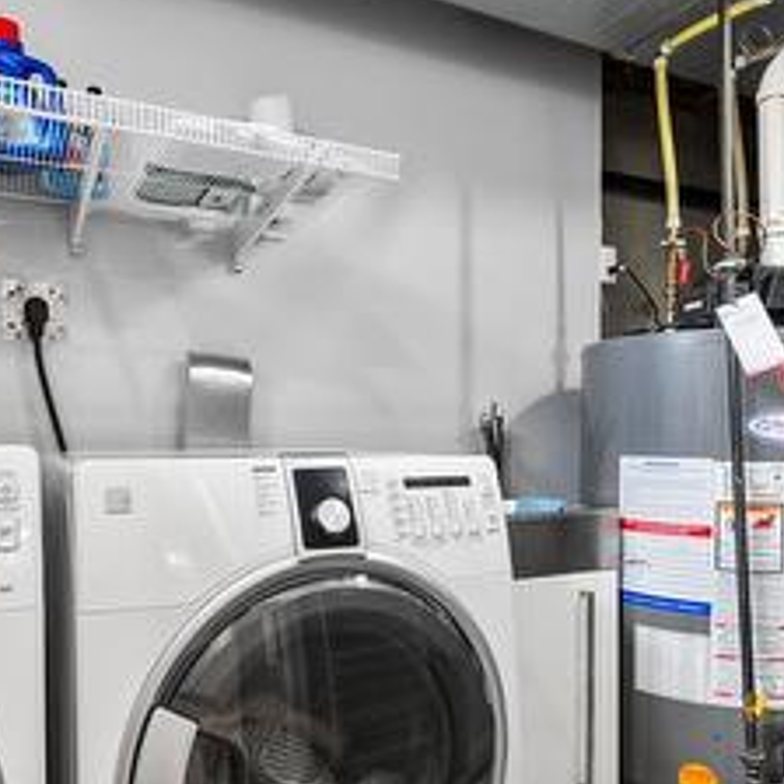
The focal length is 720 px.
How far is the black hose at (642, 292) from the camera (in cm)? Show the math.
Edges: (624, 262), (659, 328)
Actual span ≈ 24.1 cm
Apparent span = √((659 − 624)² + (328 − 262)²) = 75 px
Depth = focal length × actual span ÷ apparent span = 720 × 24.1 ÷ 75 = 231.4 cm
